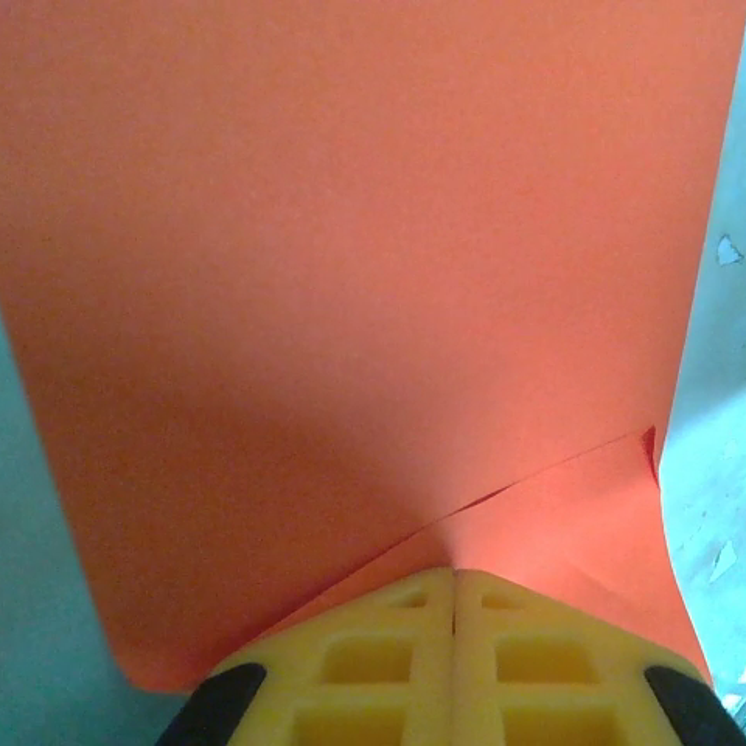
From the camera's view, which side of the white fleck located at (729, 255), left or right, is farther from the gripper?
Right

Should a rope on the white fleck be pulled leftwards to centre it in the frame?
Yes

